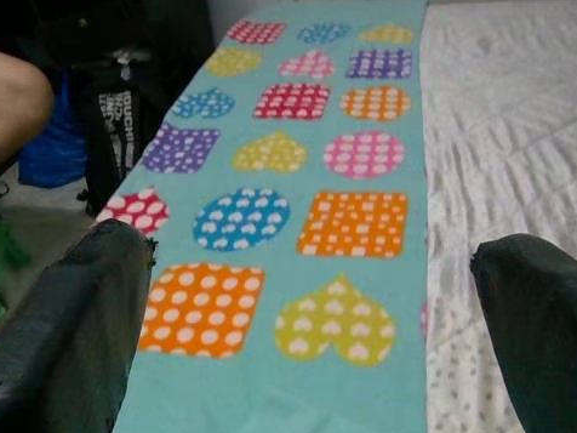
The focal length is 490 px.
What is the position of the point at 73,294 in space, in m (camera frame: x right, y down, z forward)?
(-0.030, 0.011, 0.068)

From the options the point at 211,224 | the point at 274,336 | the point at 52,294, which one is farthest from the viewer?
the point at 211,224

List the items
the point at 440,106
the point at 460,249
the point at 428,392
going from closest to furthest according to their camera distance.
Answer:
the point at 428,392 < the point at 460,249 < the point at 440,106

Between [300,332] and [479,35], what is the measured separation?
0.928 meters

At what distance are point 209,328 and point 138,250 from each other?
1.631ft

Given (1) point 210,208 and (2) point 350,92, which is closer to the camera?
(1) point 210,208

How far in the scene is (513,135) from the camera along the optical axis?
82.9 centimetres

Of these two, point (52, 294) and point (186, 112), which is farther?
point (186, 112)

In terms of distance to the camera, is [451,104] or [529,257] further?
[451,104]

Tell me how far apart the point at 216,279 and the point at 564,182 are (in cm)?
51.1

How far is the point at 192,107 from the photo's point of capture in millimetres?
1017

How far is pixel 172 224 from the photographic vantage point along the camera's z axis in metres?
0.737

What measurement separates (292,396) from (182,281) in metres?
0.226

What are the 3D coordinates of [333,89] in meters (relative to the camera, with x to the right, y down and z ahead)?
(0.092, -0.259, 1.019)

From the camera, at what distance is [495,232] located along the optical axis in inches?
25.71

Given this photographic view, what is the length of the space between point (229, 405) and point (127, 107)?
98.5 cm

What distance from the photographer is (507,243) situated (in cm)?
9.5

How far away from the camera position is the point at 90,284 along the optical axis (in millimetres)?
71

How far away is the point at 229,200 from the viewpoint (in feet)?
2.523

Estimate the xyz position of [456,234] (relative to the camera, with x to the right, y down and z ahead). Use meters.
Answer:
(0.220, 0.025, 0.657)

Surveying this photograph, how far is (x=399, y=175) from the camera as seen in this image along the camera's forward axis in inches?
30.51

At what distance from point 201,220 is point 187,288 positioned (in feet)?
0.453

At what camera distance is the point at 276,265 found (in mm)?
646
